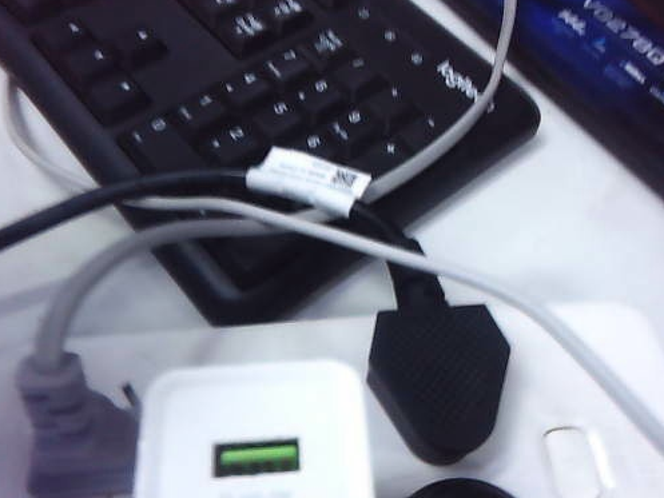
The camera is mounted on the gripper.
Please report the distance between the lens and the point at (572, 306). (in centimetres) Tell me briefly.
17.3 cm or so.
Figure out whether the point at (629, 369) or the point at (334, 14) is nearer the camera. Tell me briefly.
The closer one is the point at (629, 369).
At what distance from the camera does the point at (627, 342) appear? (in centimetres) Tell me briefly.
Roughly 16.9 cm.
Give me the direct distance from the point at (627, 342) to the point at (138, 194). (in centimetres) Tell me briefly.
I'd say 15.2 cm.
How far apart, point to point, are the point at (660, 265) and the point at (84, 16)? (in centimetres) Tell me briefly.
Approximately 23.6 cm.
